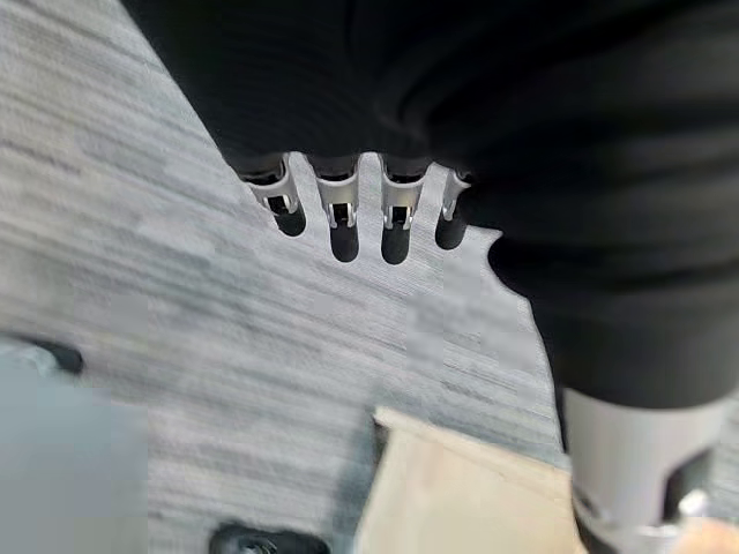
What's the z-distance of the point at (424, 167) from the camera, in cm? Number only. 11.7
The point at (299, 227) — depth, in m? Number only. 0.172
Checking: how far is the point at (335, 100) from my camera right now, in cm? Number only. 6.6
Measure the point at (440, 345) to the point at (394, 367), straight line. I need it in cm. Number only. 8.8
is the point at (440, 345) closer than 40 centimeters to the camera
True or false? False
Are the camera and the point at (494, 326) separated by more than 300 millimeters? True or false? True
